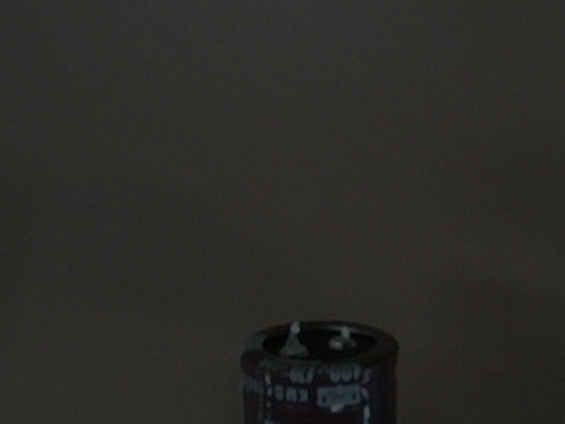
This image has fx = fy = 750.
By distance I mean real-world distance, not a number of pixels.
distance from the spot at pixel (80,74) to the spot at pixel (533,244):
17 centimetres
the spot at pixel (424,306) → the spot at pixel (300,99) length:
8 centimetres
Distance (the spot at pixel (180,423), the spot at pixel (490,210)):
14 centimetres
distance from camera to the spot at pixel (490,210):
25 centimetres
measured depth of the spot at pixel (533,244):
25 centimetres
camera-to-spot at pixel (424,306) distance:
26 centimetres
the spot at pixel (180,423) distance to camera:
29 centimetres
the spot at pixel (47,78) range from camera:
28 centimetres
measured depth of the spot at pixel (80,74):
28 centimetres
